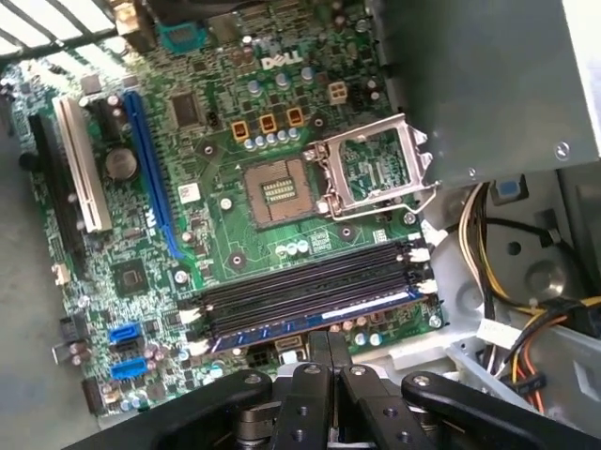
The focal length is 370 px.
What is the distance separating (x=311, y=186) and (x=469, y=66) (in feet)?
0.381

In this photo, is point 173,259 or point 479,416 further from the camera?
point 173,259

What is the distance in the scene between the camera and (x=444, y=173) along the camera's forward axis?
212mm

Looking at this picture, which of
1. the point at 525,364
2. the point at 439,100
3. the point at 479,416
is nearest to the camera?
the point at 479,416

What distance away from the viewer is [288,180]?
0.244 metres

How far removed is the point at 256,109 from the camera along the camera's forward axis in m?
0.244

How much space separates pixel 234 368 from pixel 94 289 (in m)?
0.107

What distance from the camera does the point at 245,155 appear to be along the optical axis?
0.244m

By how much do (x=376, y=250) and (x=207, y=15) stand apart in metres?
0.168

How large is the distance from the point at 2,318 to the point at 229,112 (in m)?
0.176

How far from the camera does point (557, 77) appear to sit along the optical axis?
0.115 metres

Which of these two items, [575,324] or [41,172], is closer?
[575,324]

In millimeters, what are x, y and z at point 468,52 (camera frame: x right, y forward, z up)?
(72, 158, 77)

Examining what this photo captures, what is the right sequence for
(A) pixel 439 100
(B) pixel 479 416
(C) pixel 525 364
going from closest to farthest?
(B) pixel 479 416, (A) pixel 439 100, (C) pixel 525 364

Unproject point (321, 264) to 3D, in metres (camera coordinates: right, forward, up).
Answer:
(0.013, 0.242, -0.023)

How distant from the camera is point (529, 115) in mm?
131

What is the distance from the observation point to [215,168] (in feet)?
0.802

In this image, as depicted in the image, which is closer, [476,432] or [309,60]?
[476,432]

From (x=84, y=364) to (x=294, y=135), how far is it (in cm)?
20.5

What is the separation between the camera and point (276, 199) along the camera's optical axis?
0.245 m

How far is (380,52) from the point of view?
10.00 inches

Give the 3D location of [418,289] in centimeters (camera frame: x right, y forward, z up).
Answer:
(7.4, 23.3, -3.8)

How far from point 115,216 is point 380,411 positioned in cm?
21.7
